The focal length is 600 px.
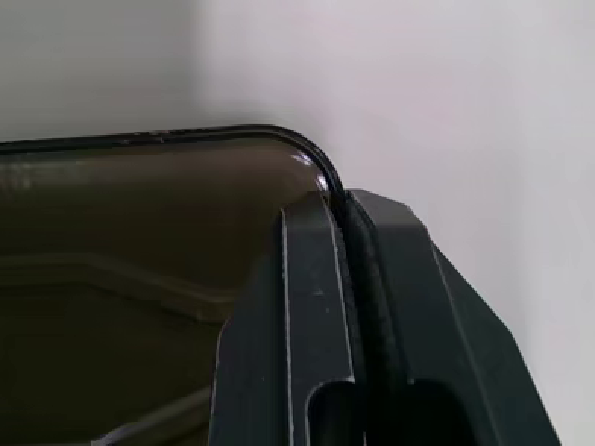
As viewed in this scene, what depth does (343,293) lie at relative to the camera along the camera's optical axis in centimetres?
6.9

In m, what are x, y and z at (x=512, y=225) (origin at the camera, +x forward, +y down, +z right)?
(0.130, 0.000, 0.045)

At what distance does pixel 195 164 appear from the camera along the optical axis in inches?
4.03

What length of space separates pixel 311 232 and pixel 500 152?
2.71 inches

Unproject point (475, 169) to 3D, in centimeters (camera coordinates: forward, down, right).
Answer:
(13.0, -1.2, 3.8)

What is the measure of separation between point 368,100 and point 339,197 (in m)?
0.040

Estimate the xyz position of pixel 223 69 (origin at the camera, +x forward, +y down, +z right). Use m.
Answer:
(0.128, -0.033, -0.016)

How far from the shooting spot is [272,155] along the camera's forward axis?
0.337ft

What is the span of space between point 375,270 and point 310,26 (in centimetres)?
7.7

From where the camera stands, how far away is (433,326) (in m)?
0.065

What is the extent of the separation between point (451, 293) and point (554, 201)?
0.074 meters

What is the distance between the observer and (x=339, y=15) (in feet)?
0.431

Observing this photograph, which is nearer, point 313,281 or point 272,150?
point 313,281

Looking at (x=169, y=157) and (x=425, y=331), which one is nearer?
(x=425, y=331)

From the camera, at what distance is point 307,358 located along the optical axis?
0.202ft

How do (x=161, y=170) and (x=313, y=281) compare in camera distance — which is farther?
(x=161, y=170)

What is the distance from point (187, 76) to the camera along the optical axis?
12.7 centimetres

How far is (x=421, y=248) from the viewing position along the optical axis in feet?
0.241

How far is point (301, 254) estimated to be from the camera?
74 mm

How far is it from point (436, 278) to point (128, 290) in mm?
57
